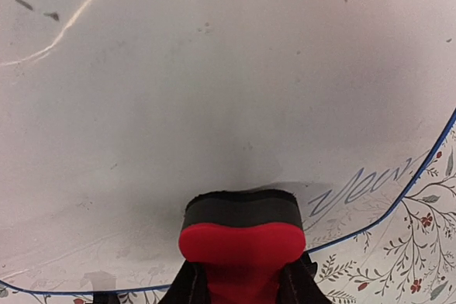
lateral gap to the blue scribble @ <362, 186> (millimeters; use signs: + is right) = 56
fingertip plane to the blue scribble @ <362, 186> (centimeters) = 2.4
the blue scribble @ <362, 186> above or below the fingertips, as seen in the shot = above
